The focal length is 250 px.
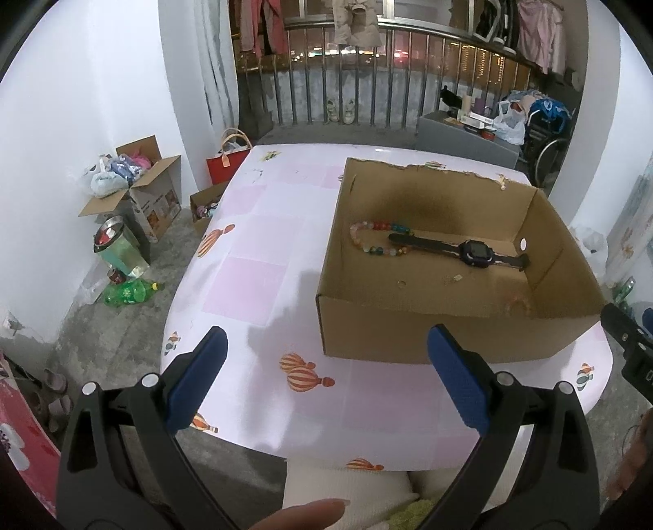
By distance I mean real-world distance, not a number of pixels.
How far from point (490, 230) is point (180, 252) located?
1195 mm

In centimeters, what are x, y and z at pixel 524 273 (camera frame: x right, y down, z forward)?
(30.8, 2.0, 30.9)

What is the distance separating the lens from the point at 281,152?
0.592 meters

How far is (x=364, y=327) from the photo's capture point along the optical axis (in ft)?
0.618

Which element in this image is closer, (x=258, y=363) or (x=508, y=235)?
(x=258, y=363)

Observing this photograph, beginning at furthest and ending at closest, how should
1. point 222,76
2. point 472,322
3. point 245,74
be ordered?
point 245,74, point 222,76, point 472,322

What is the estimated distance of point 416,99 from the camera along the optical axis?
1825 mm

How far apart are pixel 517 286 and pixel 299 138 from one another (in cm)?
199.0

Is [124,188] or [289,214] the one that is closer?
[289,214]

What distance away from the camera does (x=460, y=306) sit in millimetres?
283

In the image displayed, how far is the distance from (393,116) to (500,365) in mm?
2324

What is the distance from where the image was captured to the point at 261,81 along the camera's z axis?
184.8 cm

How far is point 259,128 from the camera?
1950 mm

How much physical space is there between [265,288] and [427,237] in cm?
24.9

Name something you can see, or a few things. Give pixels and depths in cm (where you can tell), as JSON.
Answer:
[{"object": "black watch", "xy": [474, 250], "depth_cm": 32.2}, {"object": "pink table", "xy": [260, 285], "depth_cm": 31.5}, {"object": "orange bead bracelet", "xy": [518, 303]}, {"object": "small ring", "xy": [457, 278]}, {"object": "open cardboard box", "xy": [408, 330], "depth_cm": 18.0}, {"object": "multicoloured bead bracelet", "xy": [375, 238]}]

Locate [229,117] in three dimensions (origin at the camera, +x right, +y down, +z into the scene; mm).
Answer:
(-557, -798, 1152)

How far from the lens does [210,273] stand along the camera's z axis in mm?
337

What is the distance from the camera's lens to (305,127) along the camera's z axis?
2.072m
